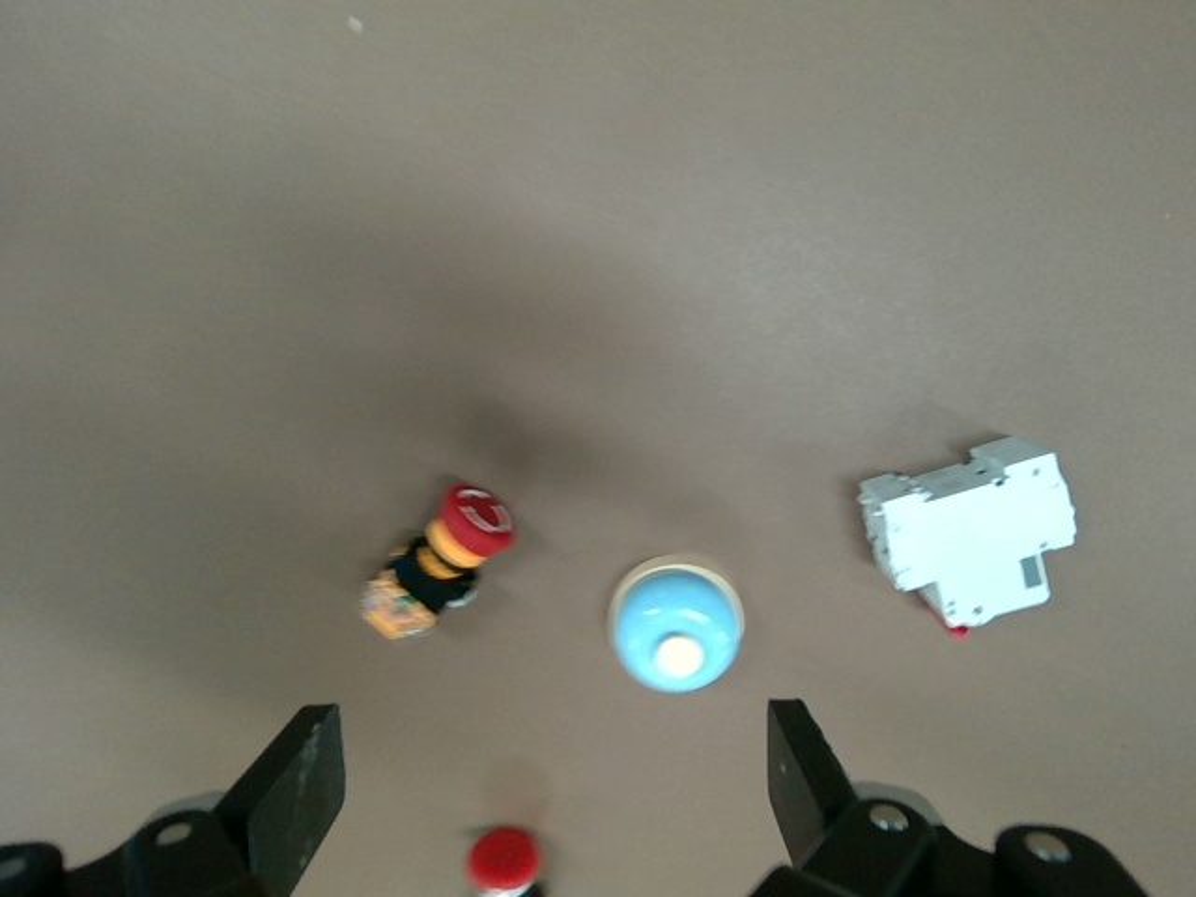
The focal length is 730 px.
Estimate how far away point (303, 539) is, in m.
0.364
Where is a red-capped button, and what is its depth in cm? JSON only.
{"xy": [505, 858], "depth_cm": 37.9}
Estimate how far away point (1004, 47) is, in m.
0.294
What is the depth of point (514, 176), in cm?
31.8
